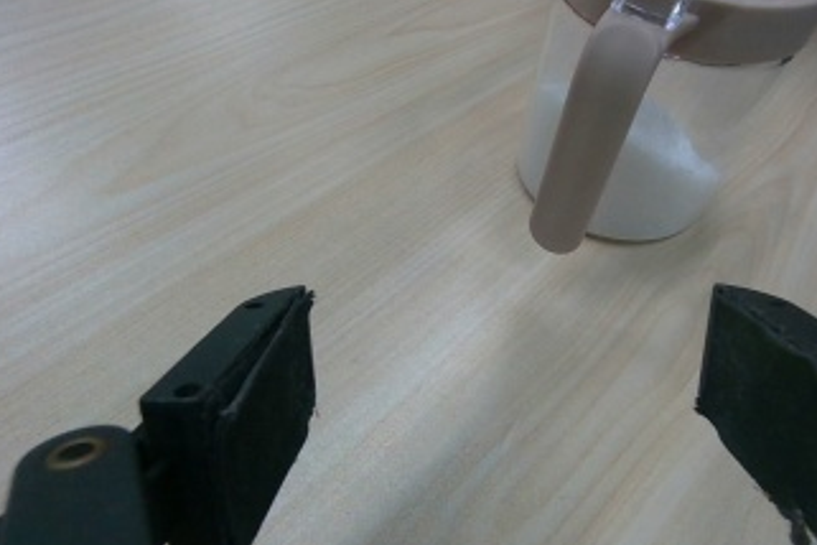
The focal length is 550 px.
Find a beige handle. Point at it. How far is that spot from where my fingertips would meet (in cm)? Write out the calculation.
Where the fingertips would meet: at (513, 314), depth ≈ 11.4 cm
Beige handle: at (624, 44), depth ≈ 12.9 cm
Forward = object depth − fingertip depth = 12.9 − 11.4 = 1.5 cm
Right of the fingertips ≈ 2.8 cm
Down from the fingertips ≈ -6.2 cm
Distance = √(forward² + right² + down²) = √(1.5² + 2.8² + (-6.2)²) = 7.0 cm
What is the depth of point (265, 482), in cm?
7.8
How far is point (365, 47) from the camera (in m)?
0.279
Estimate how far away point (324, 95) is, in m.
0.249
